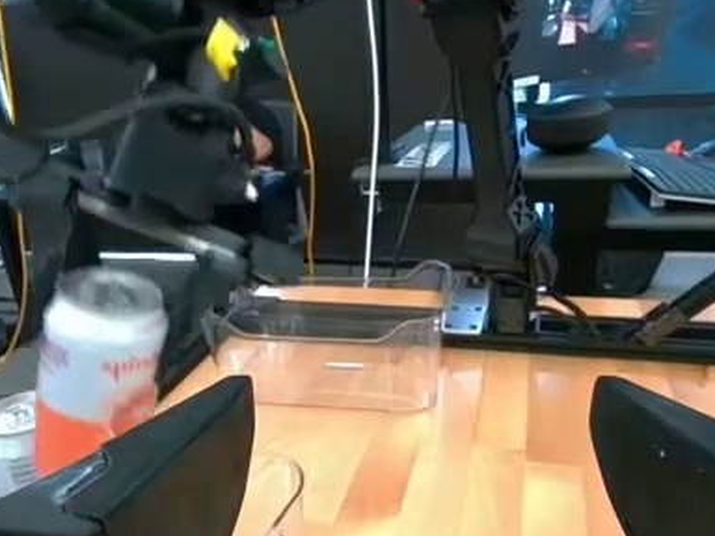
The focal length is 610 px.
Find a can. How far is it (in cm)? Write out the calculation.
Pixel: (94, 345)
Edge pixels: (40, 366), (155, 379)
Size in the image = √((155 − 40)² + (379 − 366)²) = 116 px
True size ≈ 5.6 cm
Depth = focal length × true size / size in the image = 610 × 5.6 / 116 = 29.4 cm
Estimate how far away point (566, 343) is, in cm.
69.2
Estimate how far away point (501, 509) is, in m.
0.474
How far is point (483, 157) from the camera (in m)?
0.611
